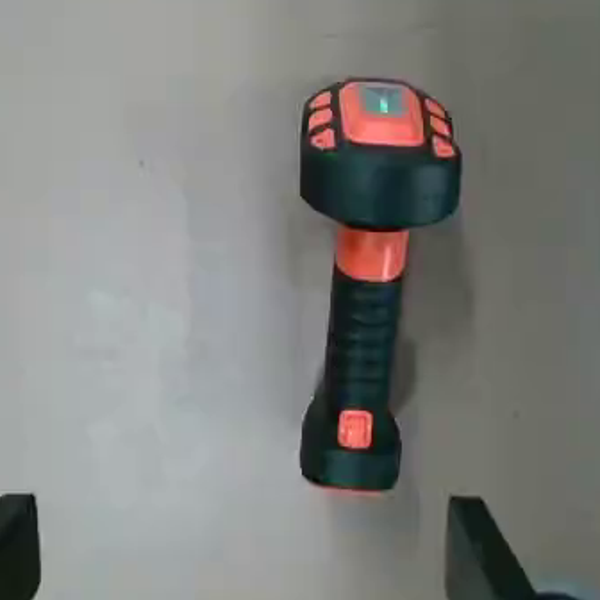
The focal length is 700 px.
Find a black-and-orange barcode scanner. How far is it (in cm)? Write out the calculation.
Position in the image: (370, 277)
Edges: (380, 81), (380, 490)
Apparent span = 490 − 81 = 409 px
True span ≈ 19.8 cm
Distance = focal length × true span / apparent span = 700 × 19.8 / 409 = 33.9 cm
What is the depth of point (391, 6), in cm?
36.3
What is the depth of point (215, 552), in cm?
40.9
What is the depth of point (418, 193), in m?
0.28
